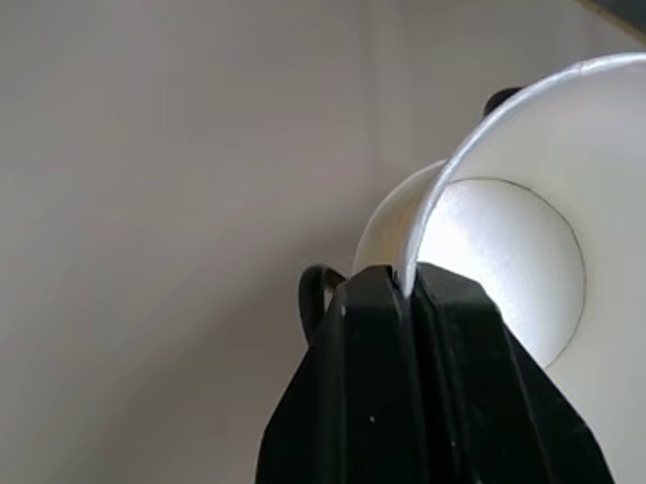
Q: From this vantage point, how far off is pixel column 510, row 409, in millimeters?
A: 64 mm
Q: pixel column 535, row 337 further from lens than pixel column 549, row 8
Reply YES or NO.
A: NO
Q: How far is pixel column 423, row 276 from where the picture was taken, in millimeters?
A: 85 mm
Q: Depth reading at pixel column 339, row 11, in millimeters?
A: 322 mm
